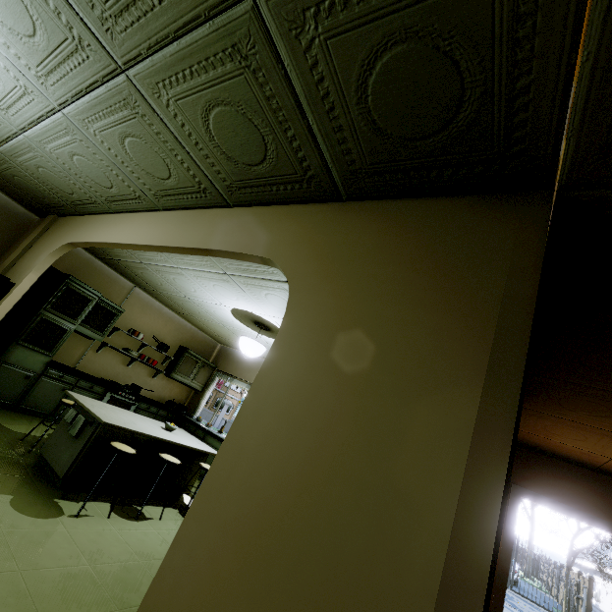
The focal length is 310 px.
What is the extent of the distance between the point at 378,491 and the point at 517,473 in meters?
5.01

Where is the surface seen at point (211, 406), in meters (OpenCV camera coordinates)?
(-12.08, 12.83, 40.25)

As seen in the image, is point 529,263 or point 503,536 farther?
point 503,536

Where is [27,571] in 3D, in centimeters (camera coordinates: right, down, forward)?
(-189, 179, 212)

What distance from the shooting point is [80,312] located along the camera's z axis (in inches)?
228

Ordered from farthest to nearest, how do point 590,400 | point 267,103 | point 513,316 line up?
1. point 590,400
2. point 267,103
3. point 513,316

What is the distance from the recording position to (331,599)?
3.02 feet

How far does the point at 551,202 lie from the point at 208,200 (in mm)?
2207

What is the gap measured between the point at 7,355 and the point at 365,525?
20.2ft

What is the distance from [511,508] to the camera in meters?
4.48

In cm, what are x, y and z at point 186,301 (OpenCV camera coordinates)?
(-226, -9, 592)

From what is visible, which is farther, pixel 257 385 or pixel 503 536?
pixel 503 536

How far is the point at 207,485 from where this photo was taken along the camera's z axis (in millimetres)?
1285

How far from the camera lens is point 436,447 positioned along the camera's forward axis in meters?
1.01

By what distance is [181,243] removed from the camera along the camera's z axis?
2.52 metres

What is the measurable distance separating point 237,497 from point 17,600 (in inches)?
75.5

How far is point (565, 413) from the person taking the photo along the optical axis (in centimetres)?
314

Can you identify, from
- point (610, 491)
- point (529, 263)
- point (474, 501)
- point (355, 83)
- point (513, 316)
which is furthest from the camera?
point (610, 491)

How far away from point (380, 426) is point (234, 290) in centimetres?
336

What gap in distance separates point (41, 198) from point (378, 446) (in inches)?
212

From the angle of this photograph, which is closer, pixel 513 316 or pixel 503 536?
pixel 513 316

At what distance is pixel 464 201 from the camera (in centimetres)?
149

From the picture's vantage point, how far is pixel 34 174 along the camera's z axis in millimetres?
3603
